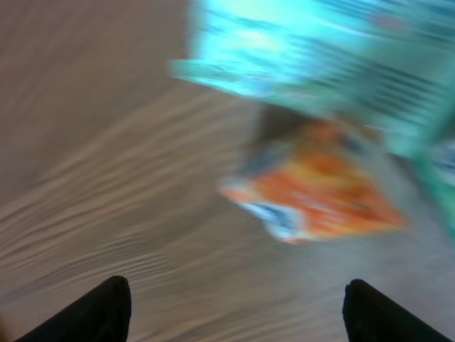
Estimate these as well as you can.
[request] What's the spacing between the jaw tips and the snack bag at [316, 184], in inches? Number only.
[reply] 3.9
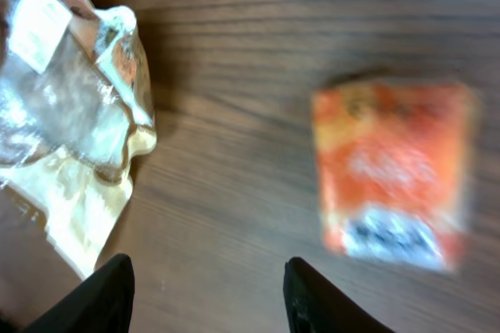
[request] What's the spacing between the jaw tips and the orange packet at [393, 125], in inches? Number only.
[reply] 3.3
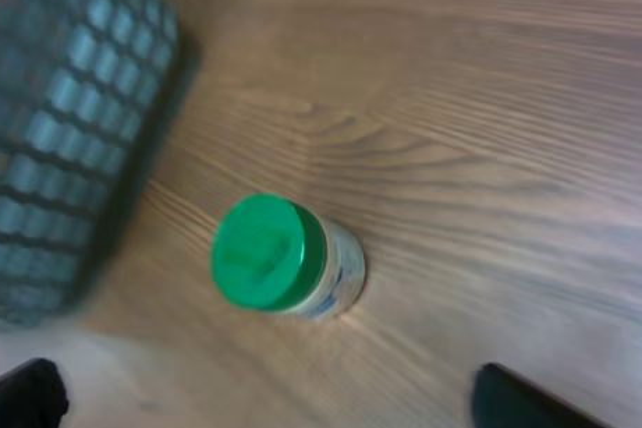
[request] What's the spacing between the jaw tips and the green lid, in inches? Number only.
[reply] 6.2
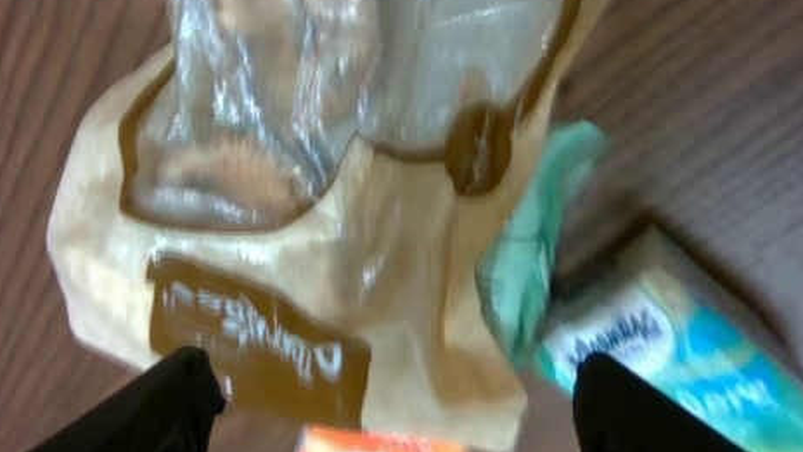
[request] What's the spacing between the jaw tips and the snack bag at [301, 165], in inches? Number only.
[reply] 2.6
